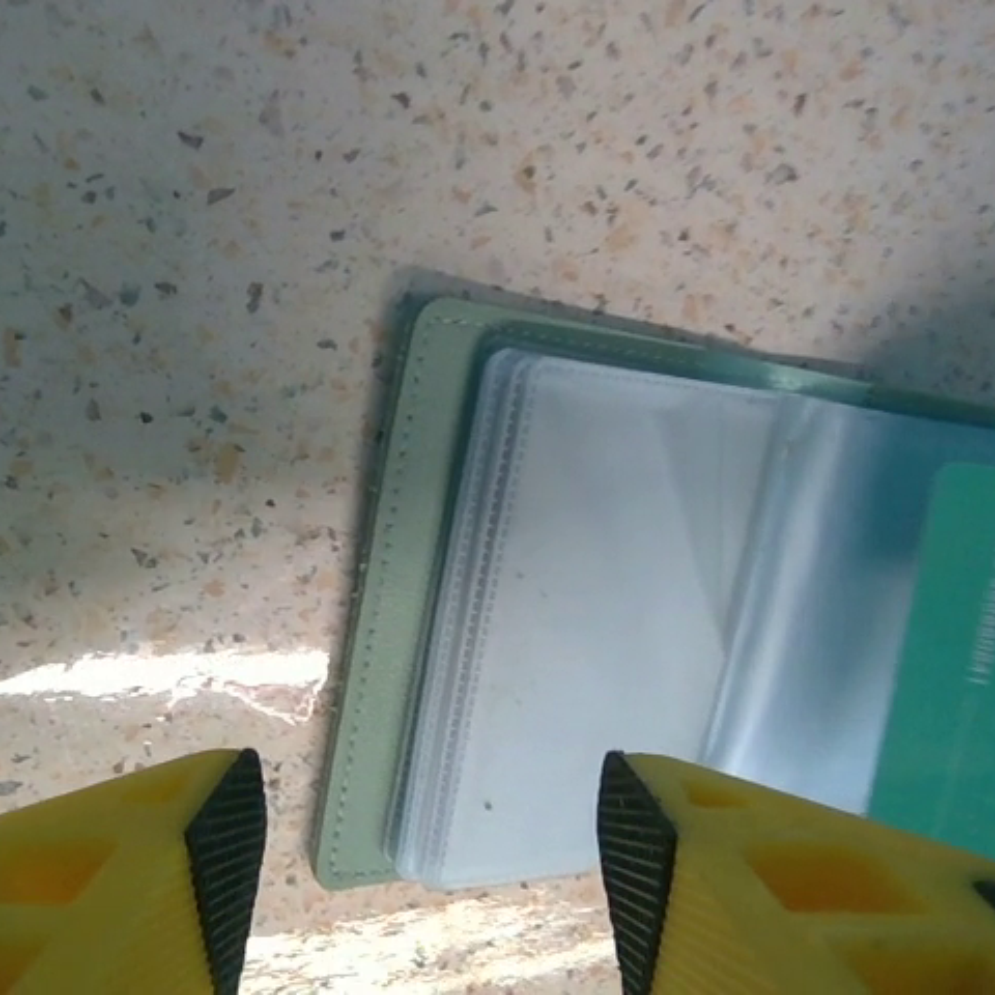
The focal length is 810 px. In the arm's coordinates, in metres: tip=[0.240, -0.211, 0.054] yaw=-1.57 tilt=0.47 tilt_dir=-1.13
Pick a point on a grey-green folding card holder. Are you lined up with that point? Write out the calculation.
Grey-green folding card holder: pixel (425, 498)
Where the gripper would land: (317, 634)
Error right in the image ~ 0.019 m
Error up in the image ~ 0.021 m
Image right, in the arm's axes = (cos(yaw), sin(yaw)) = (cos(-1.57), sin(-1.57)) = (0.001, -1.000)
Image up, in the arm's axes = (-sin(yaw), cos(yaw)) = (1.000, 0.001)
Move = error right * image right + error up * image up = 0.019 * (0.001, -1.000) + 0.021 * (1.000, 0.001) = (0.021, -0.019) m
Target = tip + move = (0.240, -0.211) + (0.021, -0.019) = (0.261, -0.230) m
Length of the move = sqrt(0.021**2 + (-0.019)**2) = 0.028 m
Lined up (within 0.02 m)? 0.028 >= 0.02, so no
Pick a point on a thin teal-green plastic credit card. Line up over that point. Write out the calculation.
Thin teal-green plastic credit card: pixel (993, 664)
Where the gripper would land: (317, 634)
Error right in the image ~ 0.108 m
Error up in the image ~ -0.008 m
Image right, in the arm's axes = (cos(yaw), sin(yaw)) = (cos(-1.57), sin(-1.57)) = (0.001, -1.000)
Image up, in the arm's axes = (-sin(yaw), cos(yaw)) = (1.000, 0.001)
Move = error right * image right + error up * image up = 0.108 * (0.001, -1.000) + (-0.008) * (1.000, 0.001) = (-0.008, -0.108) m
Target = tip + move = (0.240, -0.211) + (-0.008, -0.108) = (0.232, -0.319) m
Length of the move = sqrt((-0.008)**2 + (-0.108)**2) = 0.108 m
Already lined up (within 0.02 m)? 0.108 >= 0.02, so no
